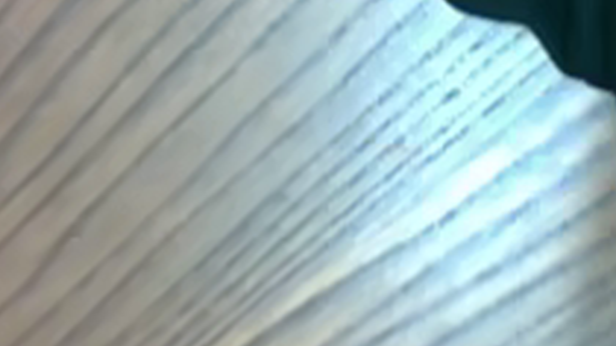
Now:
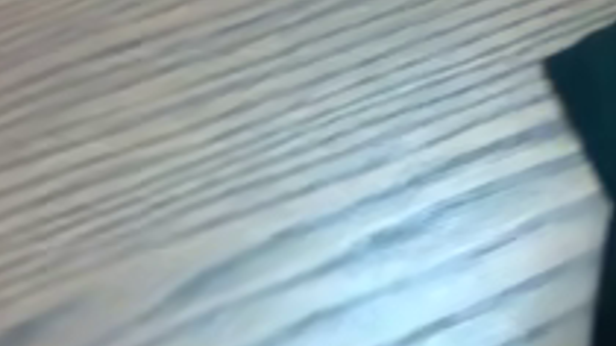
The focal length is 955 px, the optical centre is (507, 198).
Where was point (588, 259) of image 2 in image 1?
out of view
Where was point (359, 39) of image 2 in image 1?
out of view
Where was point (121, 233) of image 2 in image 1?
out of view
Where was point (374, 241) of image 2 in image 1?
out of view
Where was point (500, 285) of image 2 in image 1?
out of view
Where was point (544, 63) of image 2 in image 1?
out of view
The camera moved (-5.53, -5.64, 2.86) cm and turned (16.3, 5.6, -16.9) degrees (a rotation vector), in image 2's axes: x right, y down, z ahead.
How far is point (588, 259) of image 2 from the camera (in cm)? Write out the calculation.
Same point in image 1: out of view, so can't triangulate
Depth ≈ 21.1 cm
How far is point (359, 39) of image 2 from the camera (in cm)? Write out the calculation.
Same point in image 1: out of view, so can't triangulate
Depth ≈ 21.8 cm
